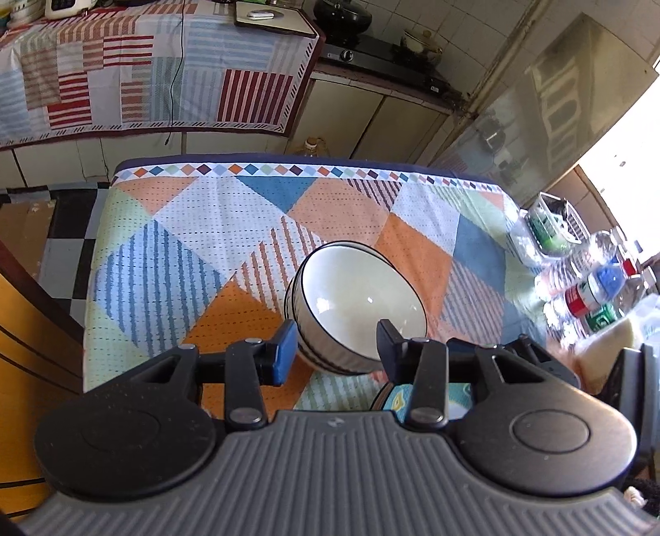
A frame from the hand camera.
(1) From where this photo was taken, how far away is the small basket @ x=552, y=222?
(A) 12 inches
(B) 27 inches
(C) 18 inches
Solution: (C) 18 inches
(2) Let me check the distance from the blue plate @ x=395, y=401 to the patchwork tablecloth @ x=198, y=263.
(A) 6 inches
(B) 10 inches
Solution: (B) 10 inches
(3) Which is the far one, the patchwork tablecloth @ x=198, y=263 or the stove @ x=371, y=41?
(A) the stove
(B) the patchwork tablecloth
Solution: (A) the stove
(4) How far does the blue plate @ x=395, y=401 lie from the point of view of this shot?
(A) 11 inches
(B) 15 inches
(C) 32 inches
(D) 22 inches
Solution: (A) 11 inches
(5) Can you estimate how far the small basket @ x=552, y=222 is from the surface at x=415, y=92?
(A) 40 inches
(B) 10 inches
(C) 20 inches
Solution: (A) 40 inches
